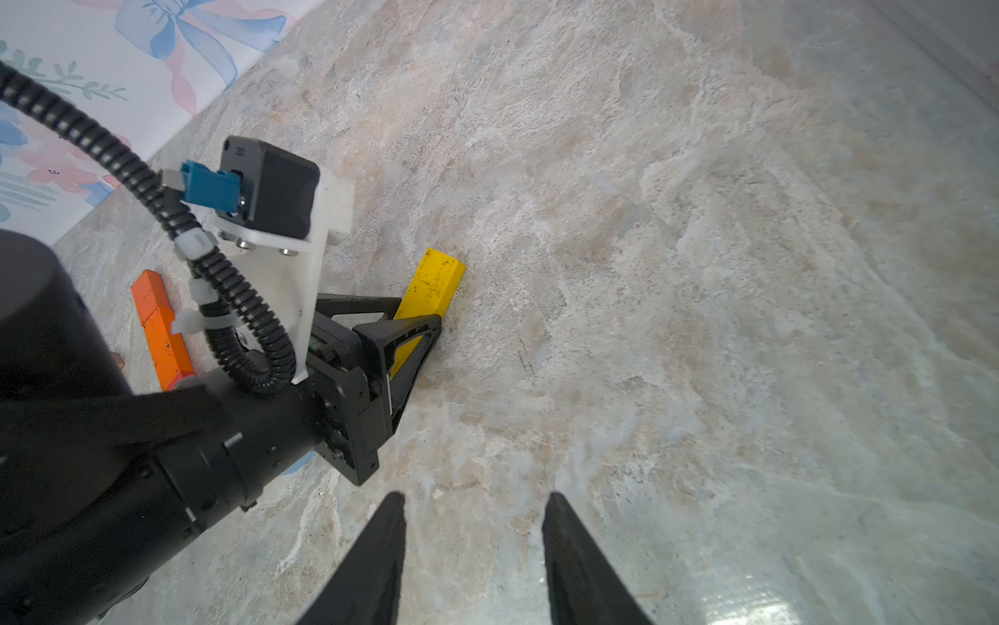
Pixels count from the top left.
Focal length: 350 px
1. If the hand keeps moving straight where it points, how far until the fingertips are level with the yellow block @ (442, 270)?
Approximately 17.7 cm
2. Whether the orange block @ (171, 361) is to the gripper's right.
Nope
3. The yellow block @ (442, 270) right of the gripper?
Nope
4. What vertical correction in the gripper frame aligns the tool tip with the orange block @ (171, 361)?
10.7 cm down
